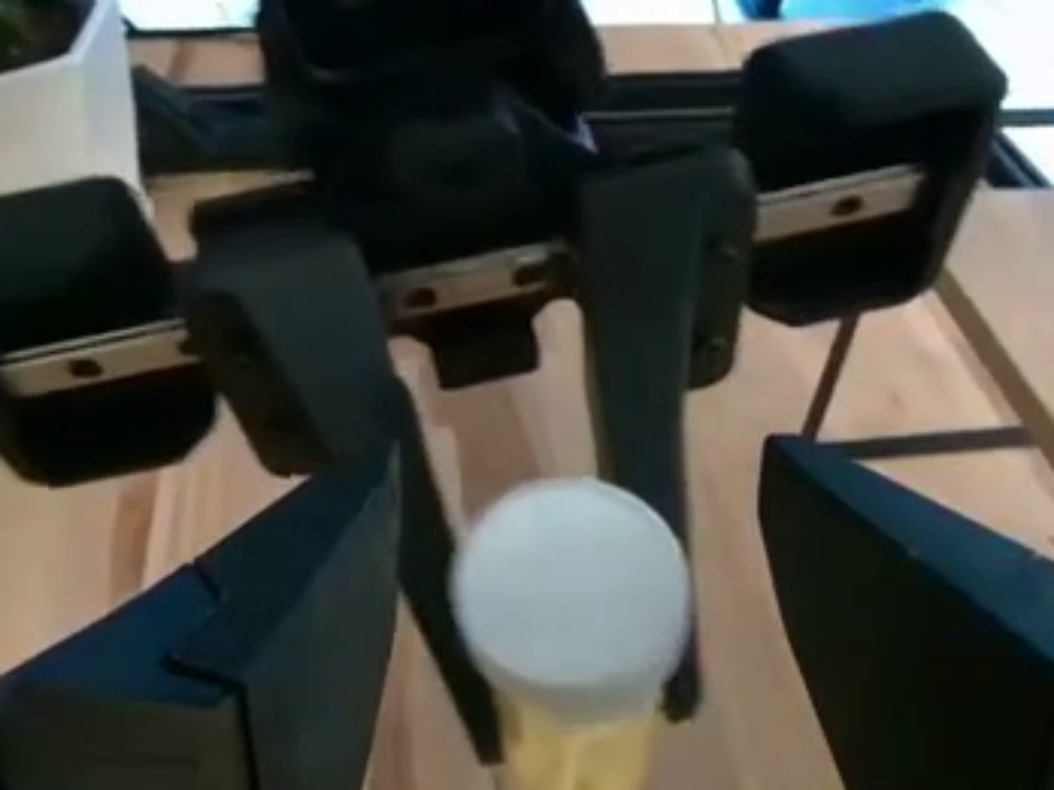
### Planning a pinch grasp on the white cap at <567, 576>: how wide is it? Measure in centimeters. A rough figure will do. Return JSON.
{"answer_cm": 3}

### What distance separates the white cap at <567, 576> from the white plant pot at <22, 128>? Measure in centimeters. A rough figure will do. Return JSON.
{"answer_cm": 41}

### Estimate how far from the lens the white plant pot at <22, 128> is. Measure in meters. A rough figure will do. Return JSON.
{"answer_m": 0.44}

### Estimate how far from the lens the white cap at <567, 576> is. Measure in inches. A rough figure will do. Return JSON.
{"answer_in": 4}

